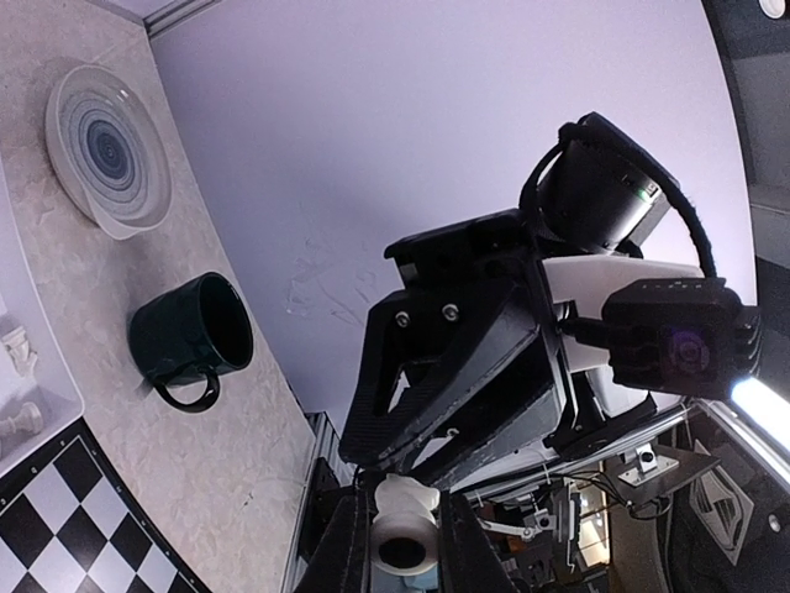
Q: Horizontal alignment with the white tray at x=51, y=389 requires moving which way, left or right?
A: That's left.
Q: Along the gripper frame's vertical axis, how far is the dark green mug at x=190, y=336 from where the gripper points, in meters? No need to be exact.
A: Move 0.09 m down.
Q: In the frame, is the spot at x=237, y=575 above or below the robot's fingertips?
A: The spot at x=237, y=575 appears below the robot's fingertips in the frame.
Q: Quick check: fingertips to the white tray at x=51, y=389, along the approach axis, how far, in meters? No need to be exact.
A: Looks like 0.11 m.
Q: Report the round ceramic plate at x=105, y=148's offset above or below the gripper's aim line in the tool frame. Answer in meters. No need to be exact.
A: It's 0.07 m up.
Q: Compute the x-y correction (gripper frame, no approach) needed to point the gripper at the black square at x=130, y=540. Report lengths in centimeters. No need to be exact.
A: You'd move 18 cm to the left and 16 cm down.
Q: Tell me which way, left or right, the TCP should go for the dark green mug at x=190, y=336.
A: I'd say left.
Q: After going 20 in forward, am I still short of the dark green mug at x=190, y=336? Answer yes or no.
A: no
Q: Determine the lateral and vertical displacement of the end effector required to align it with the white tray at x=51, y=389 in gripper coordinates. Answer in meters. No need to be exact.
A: The sideways and vertical offset from the gripper's axis to the white tray at x=51, y=389 is 0.22 m to the left and 0.06 m down.
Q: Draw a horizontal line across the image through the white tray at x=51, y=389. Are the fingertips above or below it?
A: In the image, the fingertips are below the white tray at x=51, y=389.
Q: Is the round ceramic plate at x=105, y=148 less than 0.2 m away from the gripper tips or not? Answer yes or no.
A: no
